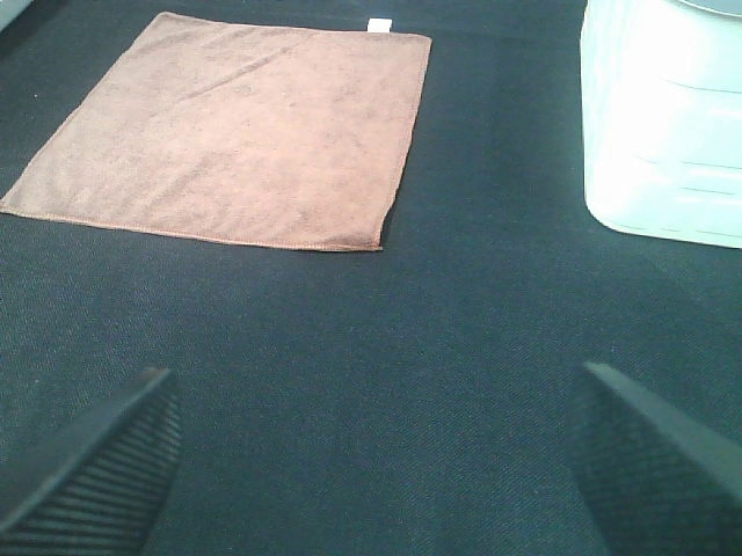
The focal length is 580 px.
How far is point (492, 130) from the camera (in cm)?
55.9
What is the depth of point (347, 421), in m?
0.376
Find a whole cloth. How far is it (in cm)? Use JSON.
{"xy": [232, 127], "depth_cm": 56.1}
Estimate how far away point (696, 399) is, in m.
0.384
